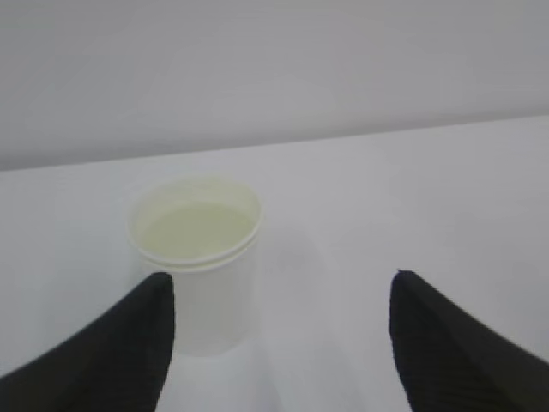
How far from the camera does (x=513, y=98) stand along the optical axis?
0.53 metres

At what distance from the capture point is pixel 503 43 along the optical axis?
0.48 meters

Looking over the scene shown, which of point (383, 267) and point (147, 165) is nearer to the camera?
point (383, 267)

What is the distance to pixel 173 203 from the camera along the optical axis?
9.25 inches

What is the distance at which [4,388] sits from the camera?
66 mm

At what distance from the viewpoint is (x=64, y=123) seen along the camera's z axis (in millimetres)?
412

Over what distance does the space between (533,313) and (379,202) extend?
0.460ft

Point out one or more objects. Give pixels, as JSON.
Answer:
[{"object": "paper cup", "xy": [196, 257]}]

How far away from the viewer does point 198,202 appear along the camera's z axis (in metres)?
0.24

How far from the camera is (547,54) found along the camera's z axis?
501mm

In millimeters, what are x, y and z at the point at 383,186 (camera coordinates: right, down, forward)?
(100, -5, 389)

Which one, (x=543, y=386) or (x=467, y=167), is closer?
(x=543, y=386)

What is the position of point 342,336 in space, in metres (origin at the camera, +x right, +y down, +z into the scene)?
(0.041, 0.088, 0.258)

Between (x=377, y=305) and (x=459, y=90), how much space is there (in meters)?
0.33

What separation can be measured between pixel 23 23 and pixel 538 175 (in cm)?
48.0

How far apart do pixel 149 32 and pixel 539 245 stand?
36.8cm

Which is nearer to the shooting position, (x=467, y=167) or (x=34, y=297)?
(x=34, y=297)

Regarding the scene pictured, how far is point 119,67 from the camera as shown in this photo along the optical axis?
0.39 meters
